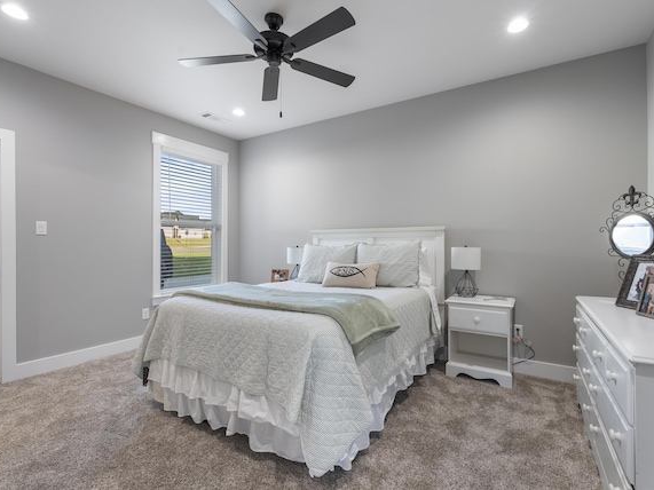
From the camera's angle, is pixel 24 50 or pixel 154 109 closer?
pixel 24 50

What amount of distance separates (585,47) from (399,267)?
7.33 feet

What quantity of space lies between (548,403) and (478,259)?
1.14 meters

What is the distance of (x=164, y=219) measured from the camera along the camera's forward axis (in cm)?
385

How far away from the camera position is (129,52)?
8.26 feet

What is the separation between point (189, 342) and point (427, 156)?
2.72 metres

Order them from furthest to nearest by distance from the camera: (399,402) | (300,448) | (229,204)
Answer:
(229,204)
(399,402)
(300,448)

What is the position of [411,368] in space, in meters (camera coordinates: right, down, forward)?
(0.64, 0.93, 2.35)

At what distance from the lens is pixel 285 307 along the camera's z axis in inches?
69.9

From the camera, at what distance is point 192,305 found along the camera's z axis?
2022 mm

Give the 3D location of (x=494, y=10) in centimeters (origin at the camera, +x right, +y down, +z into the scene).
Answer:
(110, -153, 202)

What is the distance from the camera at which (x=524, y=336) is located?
2.71 meters

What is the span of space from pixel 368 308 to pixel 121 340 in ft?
9.64

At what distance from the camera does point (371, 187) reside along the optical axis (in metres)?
3.55

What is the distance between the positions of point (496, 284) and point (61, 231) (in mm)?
4073

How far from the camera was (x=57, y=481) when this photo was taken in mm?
1496

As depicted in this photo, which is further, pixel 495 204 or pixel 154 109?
pixel 154 109

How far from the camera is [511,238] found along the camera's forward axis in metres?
2.77

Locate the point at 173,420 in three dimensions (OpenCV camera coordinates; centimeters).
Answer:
(-97, 111, 200)

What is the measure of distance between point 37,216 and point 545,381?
4601 mm

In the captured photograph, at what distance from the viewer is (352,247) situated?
3.22m

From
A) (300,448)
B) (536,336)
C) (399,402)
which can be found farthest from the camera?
(536,336)

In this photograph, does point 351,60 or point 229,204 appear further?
point 229,204
